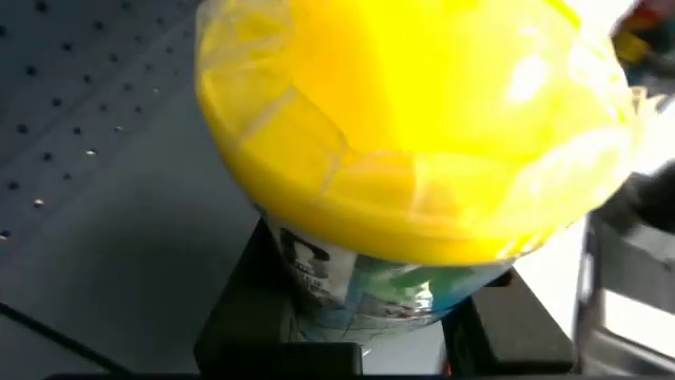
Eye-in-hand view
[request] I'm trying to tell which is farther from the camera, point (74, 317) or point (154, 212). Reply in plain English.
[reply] Point (154, 212) is further away.
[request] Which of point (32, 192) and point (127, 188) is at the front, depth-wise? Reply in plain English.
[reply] Looks like point (32, 192).
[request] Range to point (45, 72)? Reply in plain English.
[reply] 210 millimetres, roughly.
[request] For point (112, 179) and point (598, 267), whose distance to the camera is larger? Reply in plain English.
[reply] Point (598, 267) is the farther one.
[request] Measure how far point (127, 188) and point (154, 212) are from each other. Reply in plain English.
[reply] Around 32 millimetres, point to point.
